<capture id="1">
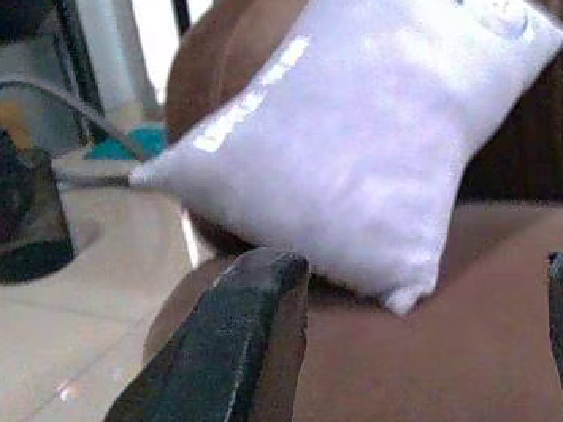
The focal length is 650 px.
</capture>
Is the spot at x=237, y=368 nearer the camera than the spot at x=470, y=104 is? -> yes
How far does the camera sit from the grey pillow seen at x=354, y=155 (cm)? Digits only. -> 51.5
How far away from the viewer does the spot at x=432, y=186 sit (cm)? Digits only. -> 52.8
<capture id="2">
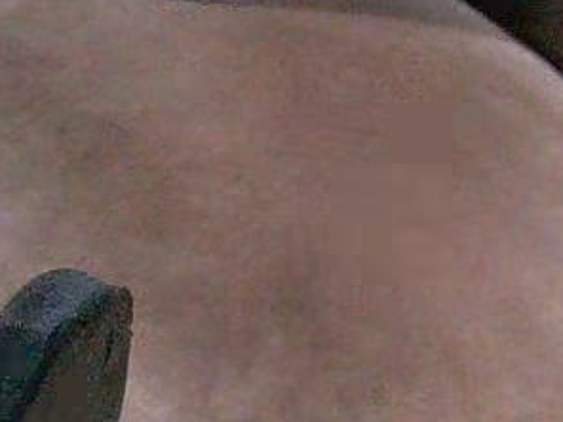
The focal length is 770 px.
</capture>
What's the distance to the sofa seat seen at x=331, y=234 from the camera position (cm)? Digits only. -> 41.7
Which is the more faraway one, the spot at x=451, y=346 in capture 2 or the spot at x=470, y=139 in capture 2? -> spot at x=470, y=139 in capture 2
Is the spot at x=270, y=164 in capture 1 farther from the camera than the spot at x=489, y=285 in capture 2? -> yes
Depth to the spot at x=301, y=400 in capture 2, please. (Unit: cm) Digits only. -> 35.8
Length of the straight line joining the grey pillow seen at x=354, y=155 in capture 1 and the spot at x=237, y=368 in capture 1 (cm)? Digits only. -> 45.7
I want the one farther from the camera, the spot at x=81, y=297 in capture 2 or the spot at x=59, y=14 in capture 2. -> spot at x=59, y=14 in capture 2
